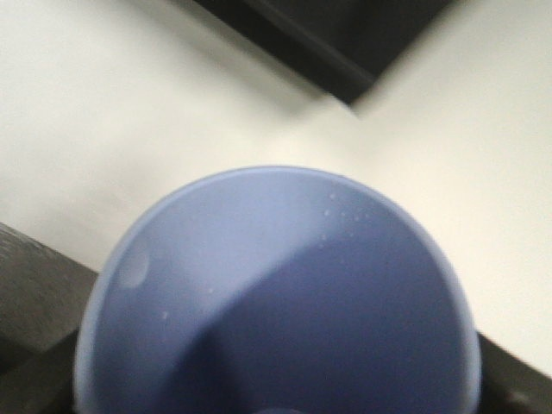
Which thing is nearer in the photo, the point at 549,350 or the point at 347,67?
the point at 347,67

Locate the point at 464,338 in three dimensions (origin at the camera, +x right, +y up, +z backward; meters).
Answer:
(0.034, -0.026, -0.077)

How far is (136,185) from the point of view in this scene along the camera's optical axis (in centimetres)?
36.7

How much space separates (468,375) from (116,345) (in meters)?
0.061

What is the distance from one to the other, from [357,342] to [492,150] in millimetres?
280

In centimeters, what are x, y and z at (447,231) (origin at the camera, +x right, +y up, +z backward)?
(14.7, -2.9, -36.0)

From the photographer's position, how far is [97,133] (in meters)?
0.343

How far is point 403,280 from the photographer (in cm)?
9.5

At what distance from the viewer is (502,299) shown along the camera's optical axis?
0.402 metres

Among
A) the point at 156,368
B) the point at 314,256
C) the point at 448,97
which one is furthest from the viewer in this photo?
the point at 448,97

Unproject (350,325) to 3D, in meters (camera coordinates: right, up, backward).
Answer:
(0.016, -0.027, -0.088)

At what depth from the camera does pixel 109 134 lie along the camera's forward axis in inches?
13.49

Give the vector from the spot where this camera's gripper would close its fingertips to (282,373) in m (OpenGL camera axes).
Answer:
(0.000, -0.021, -0.012)

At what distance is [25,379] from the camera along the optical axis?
0.067m

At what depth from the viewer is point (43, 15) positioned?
298 millimetres

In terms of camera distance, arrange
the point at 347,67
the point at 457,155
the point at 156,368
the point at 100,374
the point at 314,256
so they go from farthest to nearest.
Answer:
the point at 457,155 > the point at 347,67 > the point at 314,256 > the point at 156,368 > the point at 100,374

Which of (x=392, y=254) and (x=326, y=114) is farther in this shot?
(x=326, y=114)

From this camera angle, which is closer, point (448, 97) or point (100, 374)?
point (100, 374)

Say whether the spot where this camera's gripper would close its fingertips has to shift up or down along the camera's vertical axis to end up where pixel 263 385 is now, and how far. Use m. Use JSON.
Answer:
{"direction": "down", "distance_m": 0.025}

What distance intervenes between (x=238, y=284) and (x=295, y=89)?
21.4 cm

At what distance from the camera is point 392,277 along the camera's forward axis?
0.098m

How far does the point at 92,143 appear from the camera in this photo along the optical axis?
1.146ft

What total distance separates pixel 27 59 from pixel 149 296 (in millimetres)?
301

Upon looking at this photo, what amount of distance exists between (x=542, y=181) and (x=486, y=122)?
0.071 meters

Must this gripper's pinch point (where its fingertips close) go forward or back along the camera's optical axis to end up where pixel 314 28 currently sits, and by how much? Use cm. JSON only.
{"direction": "forward", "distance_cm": 10.7}

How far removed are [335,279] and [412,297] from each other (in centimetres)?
2.4

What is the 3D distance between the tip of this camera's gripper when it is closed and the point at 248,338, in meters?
0.016
